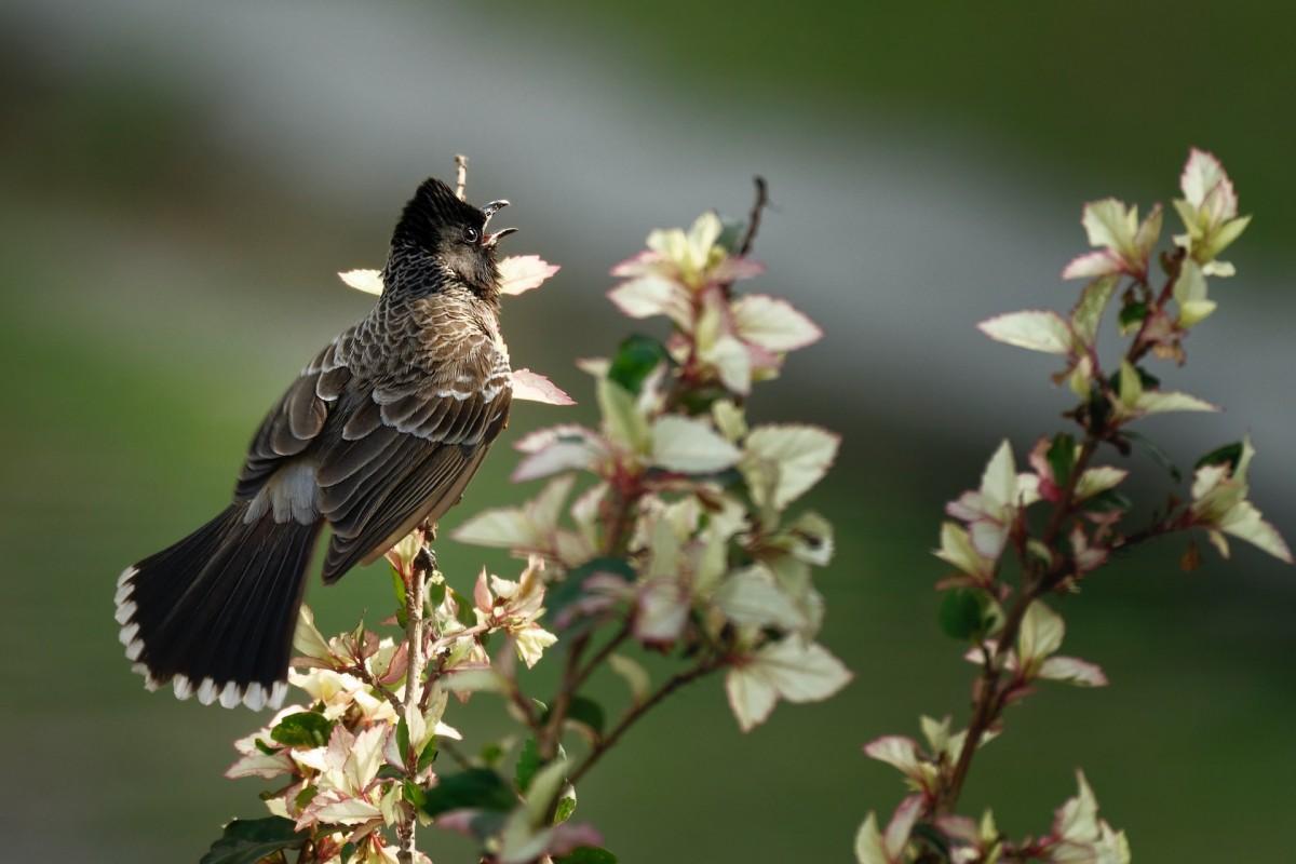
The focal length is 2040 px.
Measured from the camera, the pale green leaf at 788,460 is 65 cm away.
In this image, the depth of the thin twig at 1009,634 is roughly 68 cm.
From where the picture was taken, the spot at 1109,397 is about 68 cm away.
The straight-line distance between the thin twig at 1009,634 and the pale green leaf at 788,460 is 10 cm.
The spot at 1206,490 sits 69 cm from the camera.
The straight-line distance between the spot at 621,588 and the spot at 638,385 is 7 cm.
